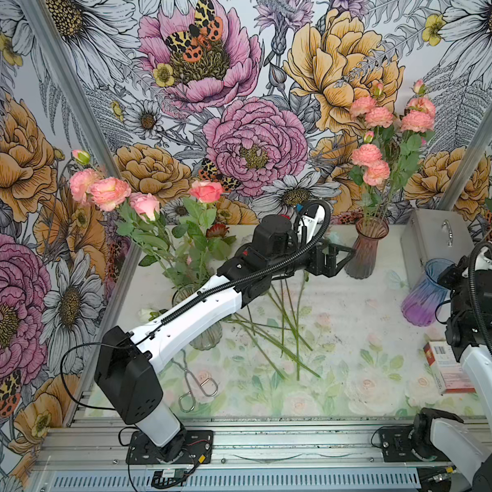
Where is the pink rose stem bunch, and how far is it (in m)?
(137, 213), 0.666 m
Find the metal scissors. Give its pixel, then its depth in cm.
(186, 403), 82.5 cm
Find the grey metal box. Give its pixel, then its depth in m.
(423, 237), 0.995 m
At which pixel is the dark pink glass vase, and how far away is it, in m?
(369, 229), 0.982 m
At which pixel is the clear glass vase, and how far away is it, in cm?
(209, 340), 90.2 cm
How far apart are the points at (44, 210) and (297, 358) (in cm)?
76.4
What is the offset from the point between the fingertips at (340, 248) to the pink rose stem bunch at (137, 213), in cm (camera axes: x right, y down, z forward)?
-44.2, -7.4, -4.0
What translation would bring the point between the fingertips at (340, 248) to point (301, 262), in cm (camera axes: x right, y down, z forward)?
-9.5, 3.0, -7.2
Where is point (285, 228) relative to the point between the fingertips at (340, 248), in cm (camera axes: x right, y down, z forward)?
-13.1, -3.4, -14.7
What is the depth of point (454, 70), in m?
0.849
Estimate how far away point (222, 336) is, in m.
0.932
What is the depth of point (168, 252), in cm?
71.9
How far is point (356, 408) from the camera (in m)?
0.814
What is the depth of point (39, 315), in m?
0.752
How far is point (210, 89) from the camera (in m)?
0.881
